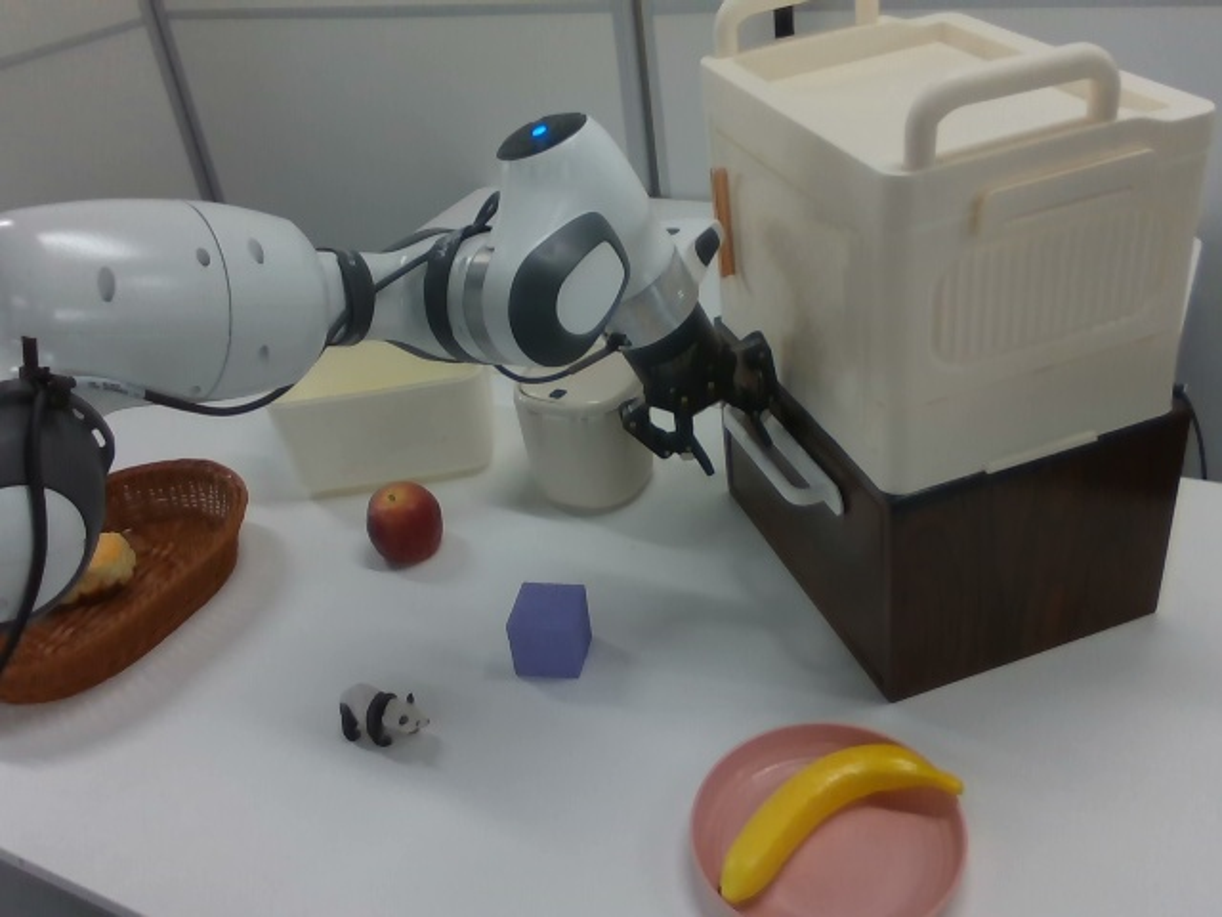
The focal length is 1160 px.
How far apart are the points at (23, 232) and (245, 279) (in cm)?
10.3
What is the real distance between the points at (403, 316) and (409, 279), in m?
0.026
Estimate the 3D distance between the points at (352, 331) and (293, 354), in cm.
17.1
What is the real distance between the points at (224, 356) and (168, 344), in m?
0.032
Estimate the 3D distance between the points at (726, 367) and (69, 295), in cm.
53.9
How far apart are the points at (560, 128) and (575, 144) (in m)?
0.018
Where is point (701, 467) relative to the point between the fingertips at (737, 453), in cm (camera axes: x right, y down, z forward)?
-3.3, 1.2, -0.8
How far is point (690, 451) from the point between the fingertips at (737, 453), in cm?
5.3
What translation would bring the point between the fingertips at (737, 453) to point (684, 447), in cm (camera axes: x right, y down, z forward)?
-5.0, -0.5, -3.2
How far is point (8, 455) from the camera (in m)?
0.500
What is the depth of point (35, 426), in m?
0.514
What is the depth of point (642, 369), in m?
0.921
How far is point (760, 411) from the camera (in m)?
0.990
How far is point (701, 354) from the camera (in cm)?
91.6
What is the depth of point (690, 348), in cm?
90.8
